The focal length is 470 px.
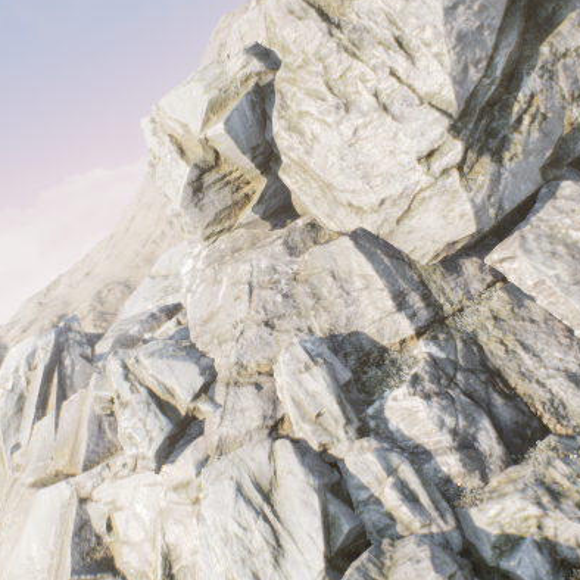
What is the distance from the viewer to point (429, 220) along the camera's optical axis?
19.1 metres

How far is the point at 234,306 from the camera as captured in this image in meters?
20.8

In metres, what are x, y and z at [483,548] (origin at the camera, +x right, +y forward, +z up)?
(5.05, 13.37, -6.88)

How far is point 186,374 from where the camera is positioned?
62.9 ft

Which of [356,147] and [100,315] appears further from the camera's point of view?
[100,315]

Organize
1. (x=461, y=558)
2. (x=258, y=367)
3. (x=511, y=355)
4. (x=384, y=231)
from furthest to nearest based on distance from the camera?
(x=384, y=231), (x=258, y=367), (x=511, y=355), (x=461, y=558)

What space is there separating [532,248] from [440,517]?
10.1 m

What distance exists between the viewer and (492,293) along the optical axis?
1853 cm

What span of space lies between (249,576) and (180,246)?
2410 centimetres

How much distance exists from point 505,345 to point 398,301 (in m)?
3.85

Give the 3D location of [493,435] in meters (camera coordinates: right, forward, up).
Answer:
(6.12, 15.39, -4.43)

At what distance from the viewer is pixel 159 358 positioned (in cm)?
1976

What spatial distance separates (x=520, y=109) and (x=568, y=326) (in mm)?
8049

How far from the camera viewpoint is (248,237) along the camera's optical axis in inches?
940

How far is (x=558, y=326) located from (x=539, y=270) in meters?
2.03

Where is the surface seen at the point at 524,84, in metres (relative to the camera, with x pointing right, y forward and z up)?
(8.56, 18.68, 7.65)

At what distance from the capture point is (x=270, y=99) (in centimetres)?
2212

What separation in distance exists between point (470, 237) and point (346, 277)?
4.75 m

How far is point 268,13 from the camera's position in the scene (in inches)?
882

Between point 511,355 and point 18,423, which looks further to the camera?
point 18,423

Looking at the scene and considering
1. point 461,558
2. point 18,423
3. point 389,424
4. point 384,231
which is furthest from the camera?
point 18,423

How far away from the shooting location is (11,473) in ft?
68.9

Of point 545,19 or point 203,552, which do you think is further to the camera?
point 545,19
